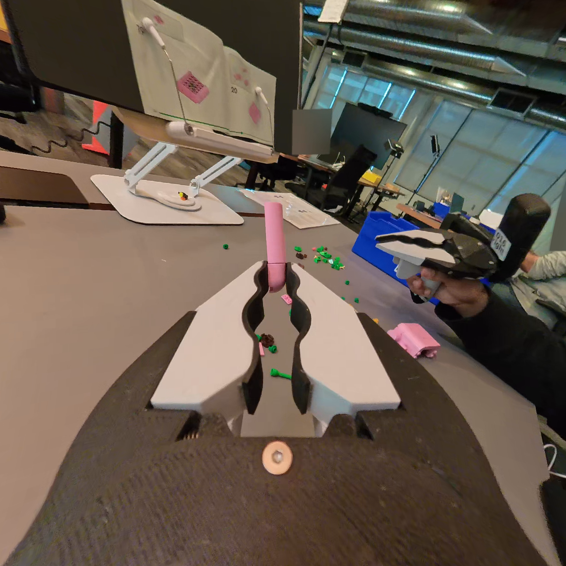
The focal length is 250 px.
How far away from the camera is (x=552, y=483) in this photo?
0.248 m

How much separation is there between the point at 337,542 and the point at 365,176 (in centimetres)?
473.3

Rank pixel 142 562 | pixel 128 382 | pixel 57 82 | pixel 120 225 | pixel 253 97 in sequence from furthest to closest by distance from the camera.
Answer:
pixel 253 97 → pixel 120 225 → pixel 57 82 → pixel 128 382 → pixel 142 562

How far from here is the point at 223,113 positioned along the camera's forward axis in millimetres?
349

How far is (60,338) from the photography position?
18.6cm

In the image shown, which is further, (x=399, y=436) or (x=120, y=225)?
(x=120, y=225)

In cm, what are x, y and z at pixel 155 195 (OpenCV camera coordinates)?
(-21.9, -15.1, 43.4)

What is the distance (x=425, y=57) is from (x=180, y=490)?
6525mm

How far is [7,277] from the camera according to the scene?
0.686 feet

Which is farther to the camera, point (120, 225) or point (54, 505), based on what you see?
point (120, 225)

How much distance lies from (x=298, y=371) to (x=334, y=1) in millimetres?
2764

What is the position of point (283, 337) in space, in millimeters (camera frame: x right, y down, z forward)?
(0, 62, 282)

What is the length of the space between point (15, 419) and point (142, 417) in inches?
5.86

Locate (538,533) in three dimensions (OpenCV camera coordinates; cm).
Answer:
(21.3, 20.9, 20.7)

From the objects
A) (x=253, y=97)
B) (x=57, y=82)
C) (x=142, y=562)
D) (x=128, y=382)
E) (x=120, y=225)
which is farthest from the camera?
(x=253, y=97)

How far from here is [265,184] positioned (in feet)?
10.304

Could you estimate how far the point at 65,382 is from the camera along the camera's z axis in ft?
0.538

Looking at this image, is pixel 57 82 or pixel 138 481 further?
pixel 57 82

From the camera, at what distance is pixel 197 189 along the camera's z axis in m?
0.517

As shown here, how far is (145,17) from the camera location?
24.5 centimetres

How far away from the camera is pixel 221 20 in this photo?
0.324 m

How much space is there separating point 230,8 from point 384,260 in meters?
0.509
